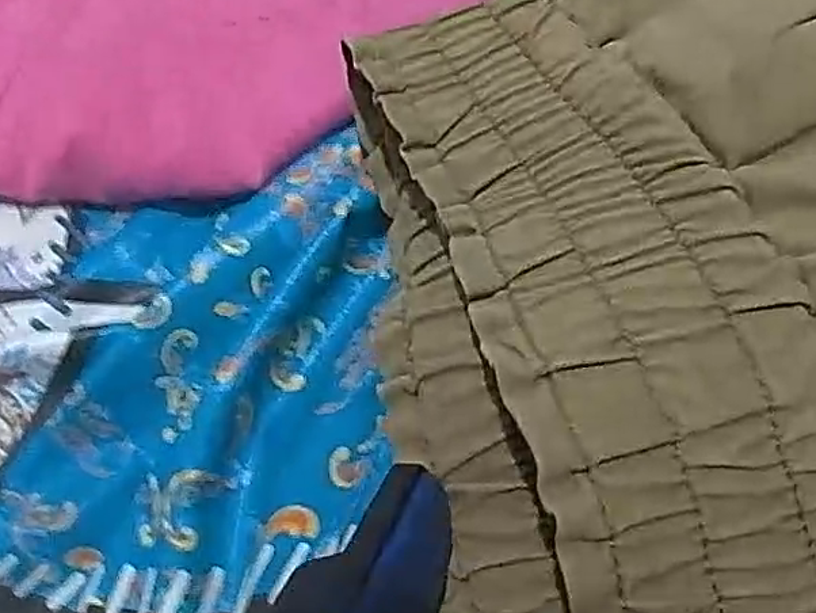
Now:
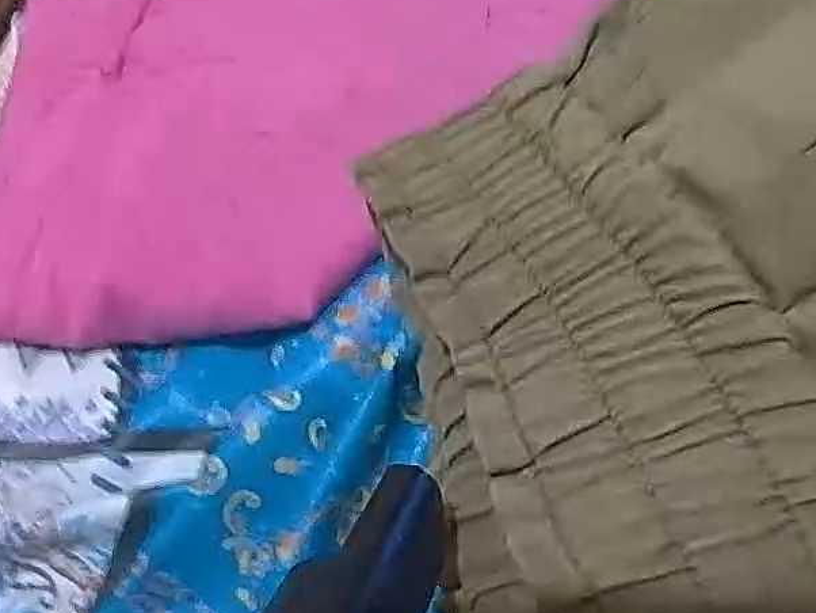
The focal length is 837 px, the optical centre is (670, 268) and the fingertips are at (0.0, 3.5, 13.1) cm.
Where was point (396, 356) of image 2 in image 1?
[346, 211]
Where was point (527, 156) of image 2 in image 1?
[513, 54]
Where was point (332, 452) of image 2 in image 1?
[274, 295]
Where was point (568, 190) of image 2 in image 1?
[549, 83]
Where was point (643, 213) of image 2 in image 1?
[615, 100]
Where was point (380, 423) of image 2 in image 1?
[325, 267]
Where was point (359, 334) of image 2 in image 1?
[309, 193]
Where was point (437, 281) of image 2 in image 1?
[425, 151]
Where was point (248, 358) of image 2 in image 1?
[191, 225]
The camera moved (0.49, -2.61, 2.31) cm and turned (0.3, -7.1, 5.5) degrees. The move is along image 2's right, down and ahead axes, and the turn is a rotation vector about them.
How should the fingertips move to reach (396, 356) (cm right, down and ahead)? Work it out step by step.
In image 1: (346, 211)
Lens distortion: noticeable, but triangulation still works here
With the camera's turn undone = (346, 211) rotated by (-0.3, 7.1, -5.5) degrees = (457, 243)
Parallax in y = 243 - 356 = -113 px
Pixels from centre = 243 - 268 = -25 px
Depth = (focal length · move down - pixels from centre · move ahead) / parallax = (837 · (-2.61) - (-25) · 2.31) / (-113) = (-2184.57 - (-57.75)) / (-113) = -2126.82 / (-113) = 18.8 cm
Right of the camera ≈ -6.4 cm
Down from the camera ≈ 2.0 cm
Offset = (right, down, depth) - fingertips = (-6.4, 2.0, 18.8) - (0.0, 3.5, 13.1) = (-6.4, -1.5, 5.7) cm
Between the fingers? no
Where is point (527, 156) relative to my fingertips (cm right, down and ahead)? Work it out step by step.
In image 1: (513, 54)
Lens distortion: too large to triangulate
Depth ≈ 16.2 cm
Right of the camera = (x - centre x) · depth / focal length = (527 - 670) · 16.2 / 837 = -2.8 cm
Down from the camera = (y - centre y) · depth / focal length = (156 - 268) · 16.2 / 837 = -2.2 cm
Offset = (right, down, depth) - fingertips = (-2.8, -2.2, 16.2) - (0.0, 3.5, 13.1) = (-2.8, -5.7, 3.1) cm
Between the fingers? no
